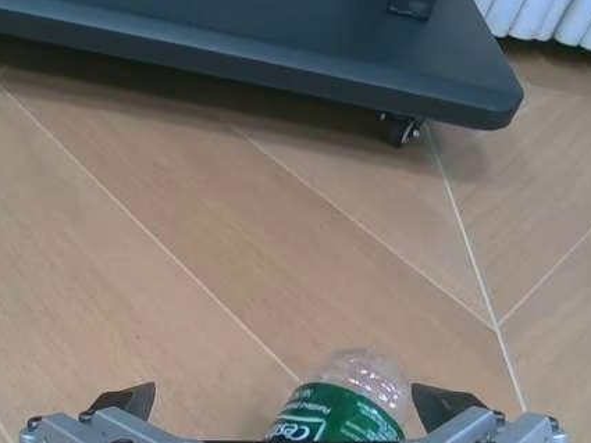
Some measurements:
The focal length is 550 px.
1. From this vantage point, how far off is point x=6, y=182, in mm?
384 mm
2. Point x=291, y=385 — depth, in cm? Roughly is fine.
32 cm
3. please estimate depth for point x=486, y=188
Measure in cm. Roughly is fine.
53 cm
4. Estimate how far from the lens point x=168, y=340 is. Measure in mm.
320 mm
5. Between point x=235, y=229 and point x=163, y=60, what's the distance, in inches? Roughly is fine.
6 in
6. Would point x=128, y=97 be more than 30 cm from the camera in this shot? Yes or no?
yes
